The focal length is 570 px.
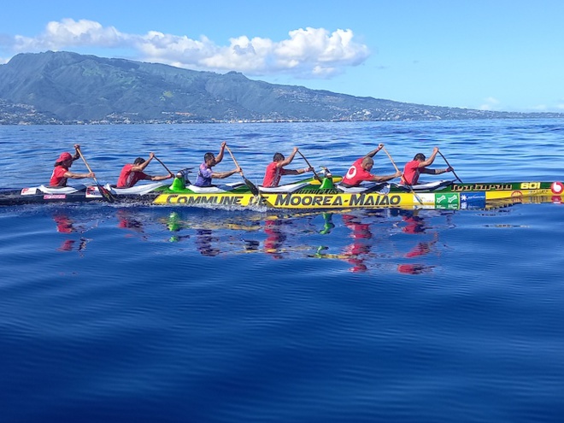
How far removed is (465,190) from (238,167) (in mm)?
7773

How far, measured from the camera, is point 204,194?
754 inches

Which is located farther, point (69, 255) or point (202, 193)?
point (202, 193)

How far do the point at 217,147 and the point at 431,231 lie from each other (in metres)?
45.8

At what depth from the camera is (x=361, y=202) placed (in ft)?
61.3

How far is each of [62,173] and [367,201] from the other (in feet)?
34.3

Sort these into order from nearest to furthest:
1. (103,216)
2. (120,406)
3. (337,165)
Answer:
(120,406) → (103,216) → (337,165)

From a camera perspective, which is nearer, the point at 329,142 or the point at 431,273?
the point at 431,273

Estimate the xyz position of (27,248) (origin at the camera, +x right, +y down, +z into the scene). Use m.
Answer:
(-6.10, 0.88, 13.69)

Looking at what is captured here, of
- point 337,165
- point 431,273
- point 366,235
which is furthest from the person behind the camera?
point 337,165

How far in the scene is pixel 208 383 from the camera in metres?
6.60

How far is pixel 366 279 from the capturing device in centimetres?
1069

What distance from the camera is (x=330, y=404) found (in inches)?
240

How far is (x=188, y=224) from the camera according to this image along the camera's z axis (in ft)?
54.5

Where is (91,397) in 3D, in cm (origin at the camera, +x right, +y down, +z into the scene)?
(-209, 205, 626)

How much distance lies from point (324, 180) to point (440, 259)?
25.0ft

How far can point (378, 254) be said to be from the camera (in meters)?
12.7

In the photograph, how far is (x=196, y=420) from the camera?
5.86 m

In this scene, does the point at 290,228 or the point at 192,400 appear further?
the point at 290,228

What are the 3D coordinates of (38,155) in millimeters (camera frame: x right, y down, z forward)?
(-19698, -4485, 46030)

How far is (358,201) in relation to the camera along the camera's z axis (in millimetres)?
18699

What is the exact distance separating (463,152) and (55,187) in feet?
109

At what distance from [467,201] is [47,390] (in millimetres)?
15366
